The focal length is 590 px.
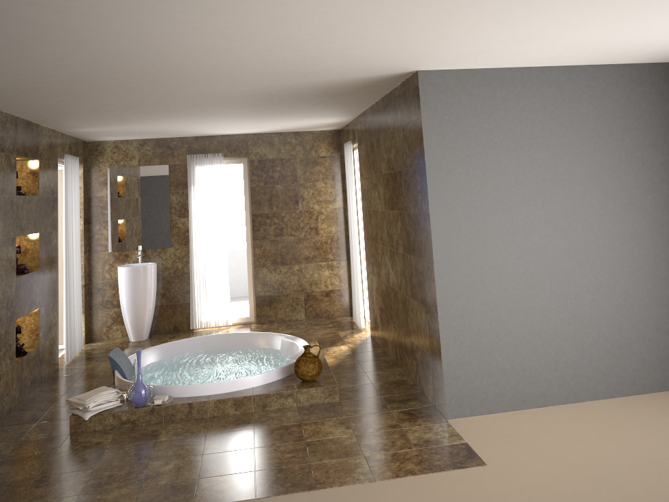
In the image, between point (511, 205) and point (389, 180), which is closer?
point (511, 205)

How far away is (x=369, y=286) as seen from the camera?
6.87 m

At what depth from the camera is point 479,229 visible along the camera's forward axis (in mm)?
4413

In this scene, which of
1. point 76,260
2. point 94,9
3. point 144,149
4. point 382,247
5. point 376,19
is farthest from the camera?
point 144,149

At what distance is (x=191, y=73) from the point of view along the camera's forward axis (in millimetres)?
3879

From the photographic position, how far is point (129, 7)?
2.46m

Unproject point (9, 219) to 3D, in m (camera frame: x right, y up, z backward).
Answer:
(-2.80, 0.27, -5.17)

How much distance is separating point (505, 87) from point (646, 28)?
113 cm

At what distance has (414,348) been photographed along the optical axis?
5.18 metres

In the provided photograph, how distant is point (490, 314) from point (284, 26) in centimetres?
264

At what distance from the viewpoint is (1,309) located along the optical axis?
200 inches

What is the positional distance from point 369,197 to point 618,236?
2.64 metres

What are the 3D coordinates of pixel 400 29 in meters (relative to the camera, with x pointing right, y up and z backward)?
(0.37, 1.21, -3.09)

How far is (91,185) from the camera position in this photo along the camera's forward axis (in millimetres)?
7622

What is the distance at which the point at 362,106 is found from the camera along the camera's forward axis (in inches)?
233

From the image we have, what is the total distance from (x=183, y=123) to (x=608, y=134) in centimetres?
431

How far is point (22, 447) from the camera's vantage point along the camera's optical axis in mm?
4546

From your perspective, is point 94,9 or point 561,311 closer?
point 94,9

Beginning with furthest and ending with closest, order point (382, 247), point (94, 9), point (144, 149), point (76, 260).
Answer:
point (144, 149) → point (76, 260) → point (382, 247) → point (94, 9)

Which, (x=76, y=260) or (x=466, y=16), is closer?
(x=466, y=16)

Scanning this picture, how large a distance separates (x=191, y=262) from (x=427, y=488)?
16.5 ft

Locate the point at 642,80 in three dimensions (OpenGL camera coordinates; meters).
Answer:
(2.46, 1.34, -4.51)

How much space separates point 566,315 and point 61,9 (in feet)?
12.8
